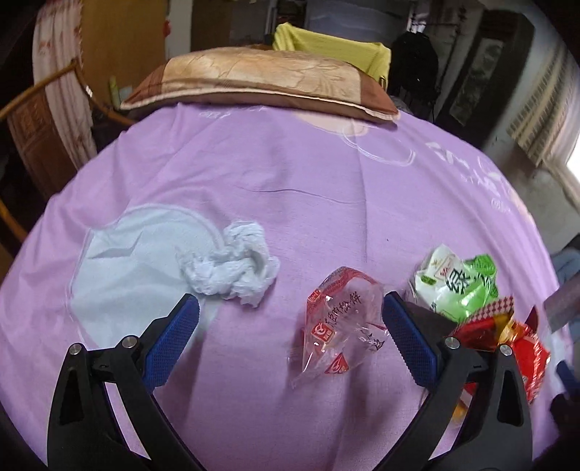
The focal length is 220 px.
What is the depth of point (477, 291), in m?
0.117
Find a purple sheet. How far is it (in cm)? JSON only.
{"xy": [290, 163], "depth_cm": 25.5}
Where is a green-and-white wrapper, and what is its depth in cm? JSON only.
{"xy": [455, 280], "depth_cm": 12.9}
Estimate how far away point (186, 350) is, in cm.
11.7
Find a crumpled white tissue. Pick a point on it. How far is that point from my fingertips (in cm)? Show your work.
Where the fingertips would meet: at (290, 290), depth ≈ 13.1 cm
Crumpled white tissue: at (232, 270), depth ≈ 13.4 cm
Ahead = object depth − fingertip depth = 13.4 − 13.1 = 0.3 cm
Right of the fingertips ≈ -3.6 cm
Down from the fingertips ≈ -1.1 cm
Distance = √(ahead² + right² + down²) = √(0.3² + (-3.6)² + (-1.1)²) = 3.8 cm
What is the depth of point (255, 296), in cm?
13.8
